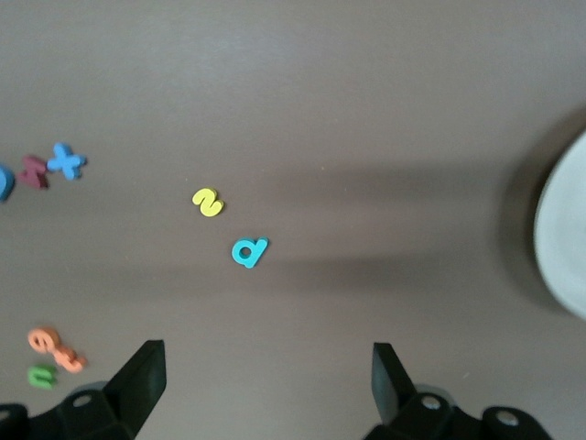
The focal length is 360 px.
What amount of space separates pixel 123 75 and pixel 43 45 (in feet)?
0.216

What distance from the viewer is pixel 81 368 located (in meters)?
0.369

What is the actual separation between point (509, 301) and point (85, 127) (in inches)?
15.99

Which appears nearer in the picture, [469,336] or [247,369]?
[469,336]

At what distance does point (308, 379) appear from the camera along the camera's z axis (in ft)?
1.190

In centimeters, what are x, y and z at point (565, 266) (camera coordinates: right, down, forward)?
(23.1, 3.8, 30.1)

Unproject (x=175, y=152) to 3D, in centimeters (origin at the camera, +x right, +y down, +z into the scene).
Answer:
(-10.2, -5.8, 30.0)

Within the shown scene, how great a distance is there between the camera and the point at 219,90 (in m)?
0.283

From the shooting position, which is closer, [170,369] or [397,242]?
[397,242]

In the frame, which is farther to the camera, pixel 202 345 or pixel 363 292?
pixel 202 345

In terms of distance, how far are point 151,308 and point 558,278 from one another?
1.213ft

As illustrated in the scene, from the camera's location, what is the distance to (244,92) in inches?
11.14

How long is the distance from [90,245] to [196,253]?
0.330 ft

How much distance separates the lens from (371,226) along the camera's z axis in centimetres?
31.1

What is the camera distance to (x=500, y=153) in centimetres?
28.7

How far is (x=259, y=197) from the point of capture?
308mm

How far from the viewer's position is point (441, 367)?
35.1cm

